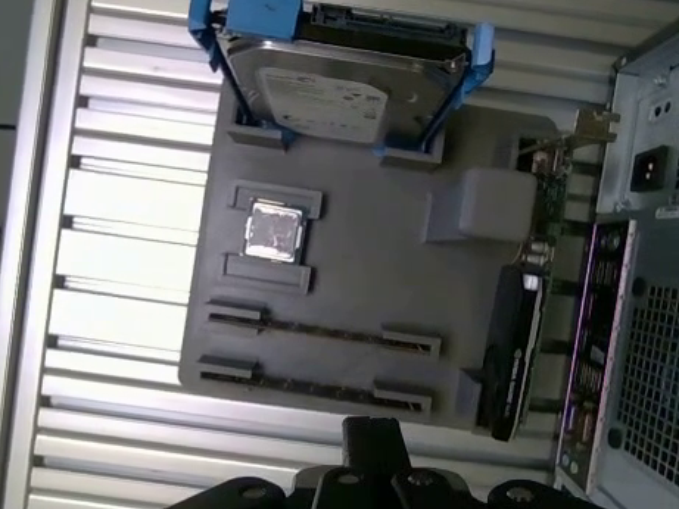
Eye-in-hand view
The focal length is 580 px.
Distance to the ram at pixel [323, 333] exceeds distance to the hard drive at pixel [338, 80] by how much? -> 115 millimetres
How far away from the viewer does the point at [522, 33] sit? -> 377 millimetres
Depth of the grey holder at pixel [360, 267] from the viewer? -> 368 millimetres
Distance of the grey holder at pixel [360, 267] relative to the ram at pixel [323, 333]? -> 48 millimetres
